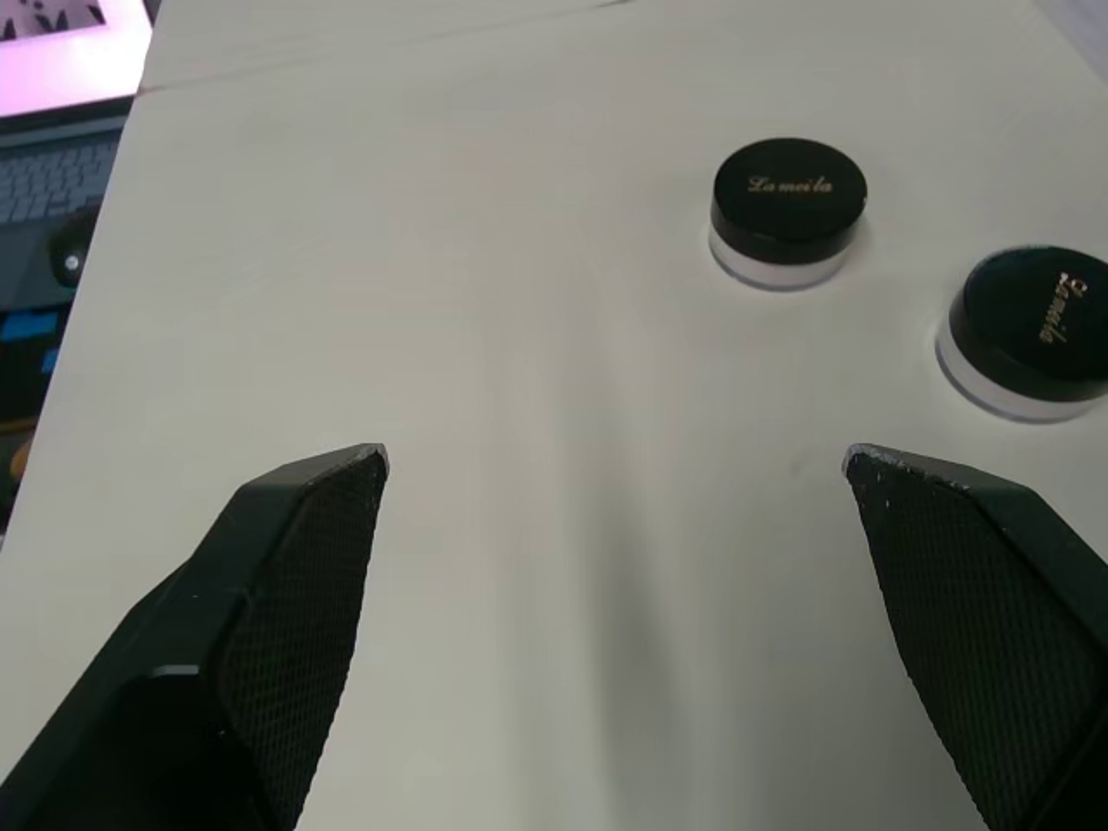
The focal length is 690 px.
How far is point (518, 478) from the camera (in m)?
0.22
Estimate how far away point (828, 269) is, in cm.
23.3
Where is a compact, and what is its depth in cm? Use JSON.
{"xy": [786, 194], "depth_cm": 23.1}
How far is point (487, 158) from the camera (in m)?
0.30
